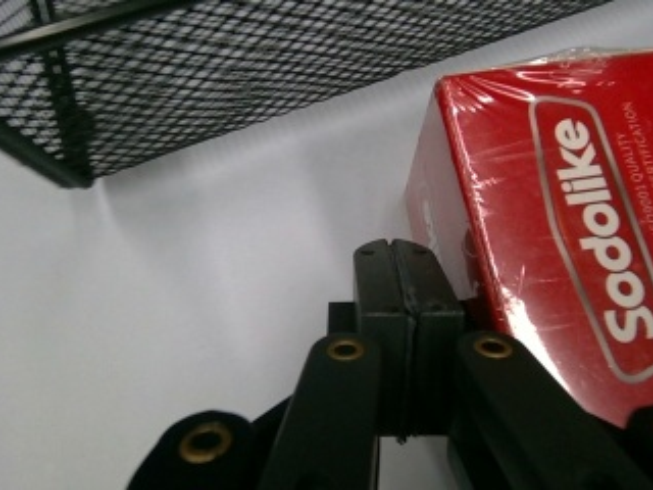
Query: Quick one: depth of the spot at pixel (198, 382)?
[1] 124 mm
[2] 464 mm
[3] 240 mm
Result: 1
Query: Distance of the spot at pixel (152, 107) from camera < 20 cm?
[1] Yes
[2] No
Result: 1
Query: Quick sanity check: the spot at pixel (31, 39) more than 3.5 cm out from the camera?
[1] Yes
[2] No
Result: 1
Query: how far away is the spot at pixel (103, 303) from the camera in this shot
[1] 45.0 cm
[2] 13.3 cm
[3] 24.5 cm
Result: 2
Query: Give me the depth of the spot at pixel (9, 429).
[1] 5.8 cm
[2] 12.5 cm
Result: 2
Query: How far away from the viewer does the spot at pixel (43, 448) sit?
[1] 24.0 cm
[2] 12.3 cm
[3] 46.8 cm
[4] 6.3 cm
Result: 2
